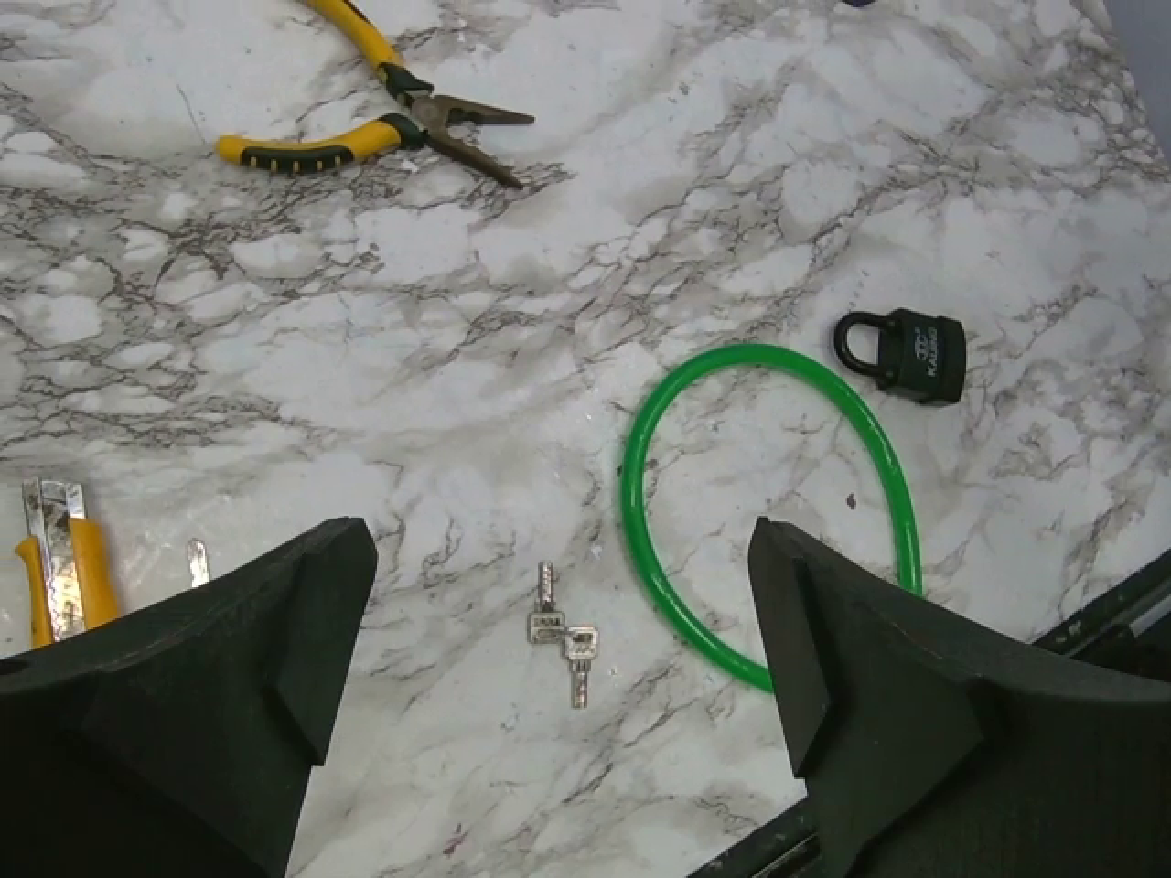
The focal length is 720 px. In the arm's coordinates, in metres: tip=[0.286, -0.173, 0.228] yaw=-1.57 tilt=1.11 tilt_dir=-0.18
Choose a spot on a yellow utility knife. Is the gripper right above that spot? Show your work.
Yellow utility knife: pixel (63, 549)
Where the gripper would land: (421, 572)
Offset right in the image ≈ -0.144 m
Offset up in the image ≈ 0.006 m
Image right, in the arm's axes = (cos(yaw), sin(yaw)) = (cos(-1.57), sin(-1.57)) = (0.001, -1.000)
Image up, in the arm's axes = (-sin(yaw), cos(yaw)) = (1.000, 0.001)
Move = offset right × image right + offset up × image up = -0.144 × (0.001, -1.000) + 0.006 × (1.000, 0.001) = (0.006, 0.144) m
Target = tip + move = (0.286, -0.173) + (0.006, 0.144) = (0.292, -0.029) m
Length of the move = √(0.006² + 0.144²) = 0.144 m
Lined up (within 0.02 m)? 0.144 ≥ 0.02, so no
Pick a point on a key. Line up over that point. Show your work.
Key: pixel (582, 635)
Where the gripper would land: (421, 572)
Offset right in the image ≈ 0.083 m
Offset up in the image ≈ -0.031 m
Image right, in the arm's axes = (cos(yaw), sin(yaw)) = (cos(-1.57), sin(-1.57)) = (0.001, -1.000)
Image up, in the arm's axes = (-sin(yaw), cos(yaw)) = (1.000, 0.001)
Move = offset right × image right + offset up × image up = 0.083 × (0.001, -1.000) + (-0.031) × (1.000, 0.001) = (-0.031, -0.083) m
Target = tip + move = (0.286, -0.173) + (-0.031, -0.083) = (0.255, -0.256) m
Length of the move = √((-0.031)² + (-0.083)²) = 0.089 m
Lined up before the move (within 0.02 m)? 0.089 ≥ 0.02, so no
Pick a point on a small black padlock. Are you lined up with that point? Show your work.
Small black padlock: pixel (921, 366)
Where the gripper would land: (421, 572)
Offset right in the image ≈ 0.297 m
Offset up in the image ≈ 0.130 m
Image right, in the arm's axes = (cos(yaw), sin(yaw)) = (cos(-1.57), sin(-1.57)) = (0.001, -1.000)
Image up, in the arm's axes = (-sin(yaw), cos(yaw)) = (1.000, 0.001)
Move = offset right × image right + offset up × image up = 0.297 × (0.001, -1.000) + 0.130 × (1.000, 0.001) = (0.130, -0.297) m
Target = tip + move = (0.286, -0.173) + (0.130, -0.297) = (0.416, -0.470) m
Length of the move = √(0.130² + (-0.297)²) = 0.324 m
Lined up (within 0.02 m)? 0.324 ≥ 0.02, so no
